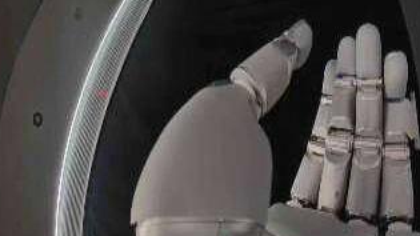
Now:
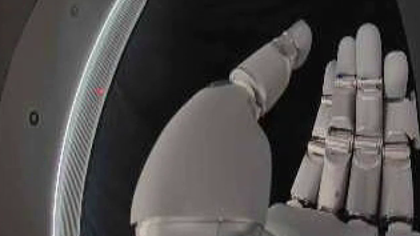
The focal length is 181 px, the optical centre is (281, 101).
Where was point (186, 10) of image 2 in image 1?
[189, 14]
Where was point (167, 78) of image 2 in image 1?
[170, 81]
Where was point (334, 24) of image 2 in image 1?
[335, 25]
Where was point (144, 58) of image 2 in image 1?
[148, 61]
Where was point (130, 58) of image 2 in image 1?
[133, 61]
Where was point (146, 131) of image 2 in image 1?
[148, 134]
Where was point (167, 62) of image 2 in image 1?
[170, 65]
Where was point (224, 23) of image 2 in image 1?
[227, 27]
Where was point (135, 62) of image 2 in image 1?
[138, 65]
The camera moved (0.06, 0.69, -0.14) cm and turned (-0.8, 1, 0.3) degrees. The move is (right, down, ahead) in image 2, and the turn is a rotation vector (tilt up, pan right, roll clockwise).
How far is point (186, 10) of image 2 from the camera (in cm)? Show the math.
Match in image 1: (189, 14)
Lens distortion: too large to triangulate
Estimated depth: about 98.1 cm
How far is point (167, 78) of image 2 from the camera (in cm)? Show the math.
Match in image 1: (170, 81)
Lens distortion: too large to triangulate
Estimated depth: about 84.7 cm
